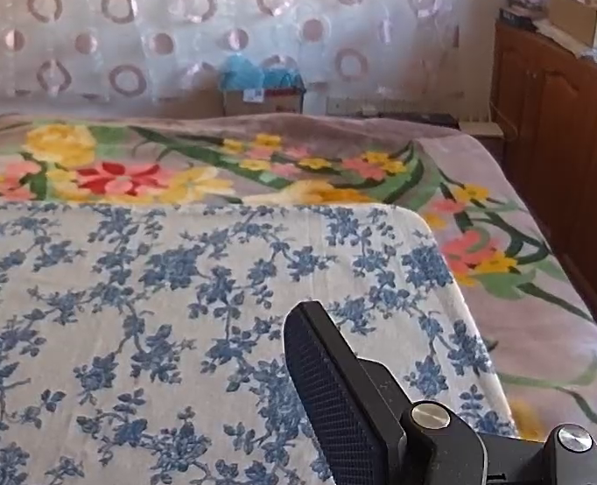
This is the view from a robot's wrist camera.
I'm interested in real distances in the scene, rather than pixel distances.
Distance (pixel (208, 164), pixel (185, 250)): 84.6 cm
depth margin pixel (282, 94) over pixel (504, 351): 121.1 cm
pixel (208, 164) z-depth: 129.4 cm
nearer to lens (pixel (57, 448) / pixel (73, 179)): pixel (57, 448)
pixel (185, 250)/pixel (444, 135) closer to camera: pixel (185, 250)
